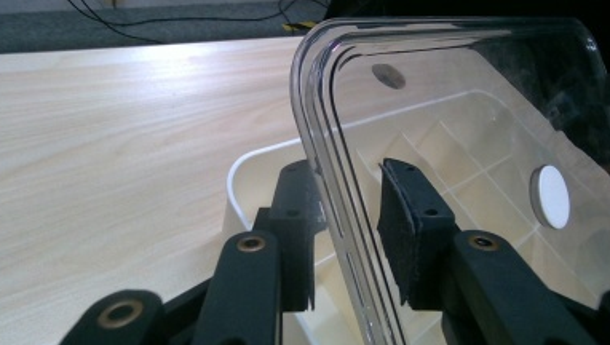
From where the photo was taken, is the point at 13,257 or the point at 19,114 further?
the point at 19,114

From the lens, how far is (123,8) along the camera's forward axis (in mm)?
1289

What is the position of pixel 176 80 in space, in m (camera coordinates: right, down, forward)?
(-0.116, -0.083, 0.313)

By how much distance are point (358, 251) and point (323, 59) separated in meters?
0.05

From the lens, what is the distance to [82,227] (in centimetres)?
21.9

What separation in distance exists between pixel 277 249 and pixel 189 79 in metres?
0.29

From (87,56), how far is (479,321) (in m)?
0.34

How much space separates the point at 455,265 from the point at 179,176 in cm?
22.9

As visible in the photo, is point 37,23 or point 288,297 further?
point 37,23

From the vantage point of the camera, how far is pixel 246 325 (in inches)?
2.06

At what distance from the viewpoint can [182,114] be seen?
295mm

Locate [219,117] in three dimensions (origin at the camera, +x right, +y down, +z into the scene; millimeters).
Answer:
(-75, -48, 306)

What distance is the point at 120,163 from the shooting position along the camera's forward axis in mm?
251

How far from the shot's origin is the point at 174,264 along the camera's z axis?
0.22m

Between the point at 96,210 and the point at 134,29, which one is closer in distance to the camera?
the point at 96,210

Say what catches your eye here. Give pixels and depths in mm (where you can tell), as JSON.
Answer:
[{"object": "lid", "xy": [470, 134]}, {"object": "tray", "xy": [248, 179], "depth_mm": 207}]

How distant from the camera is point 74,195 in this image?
228 millimetres

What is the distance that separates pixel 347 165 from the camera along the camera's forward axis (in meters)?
0.10
